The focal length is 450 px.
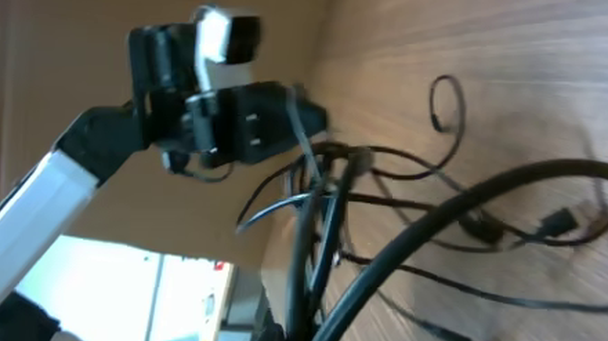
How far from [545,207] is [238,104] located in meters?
0.241

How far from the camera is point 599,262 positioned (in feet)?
0.840

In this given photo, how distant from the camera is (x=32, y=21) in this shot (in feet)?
2.830

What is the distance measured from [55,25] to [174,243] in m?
0.513

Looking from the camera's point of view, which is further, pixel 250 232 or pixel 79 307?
pixel 79 307

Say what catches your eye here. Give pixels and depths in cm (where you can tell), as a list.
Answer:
- wooden table (581, 17): 30.1 cm
- cables (311, 251)

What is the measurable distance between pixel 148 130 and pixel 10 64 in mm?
646

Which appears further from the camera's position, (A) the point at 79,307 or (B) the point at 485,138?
(A) the point at 79,307

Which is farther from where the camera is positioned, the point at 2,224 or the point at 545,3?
the point at 2,224

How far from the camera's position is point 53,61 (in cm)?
88.8

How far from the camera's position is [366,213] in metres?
0.567

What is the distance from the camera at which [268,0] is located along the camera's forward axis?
0.926 metres

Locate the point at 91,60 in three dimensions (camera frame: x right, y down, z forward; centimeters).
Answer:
(-42.7, -22.2, 90.0)

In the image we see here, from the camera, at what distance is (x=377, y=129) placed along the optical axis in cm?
58.0

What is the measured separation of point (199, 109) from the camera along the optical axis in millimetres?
365

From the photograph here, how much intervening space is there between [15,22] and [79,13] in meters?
0.121

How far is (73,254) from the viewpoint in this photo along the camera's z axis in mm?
2471

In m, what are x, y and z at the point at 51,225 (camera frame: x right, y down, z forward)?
(-0.241, 0.053, 0.423)
